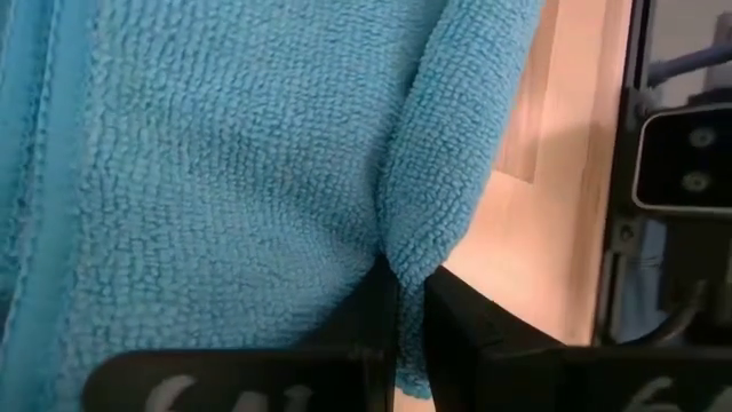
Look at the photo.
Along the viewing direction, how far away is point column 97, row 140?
6.5 cm

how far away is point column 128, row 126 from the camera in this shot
6.8 cm

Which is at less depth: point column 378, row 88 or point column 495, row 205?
Point column 378, row 88

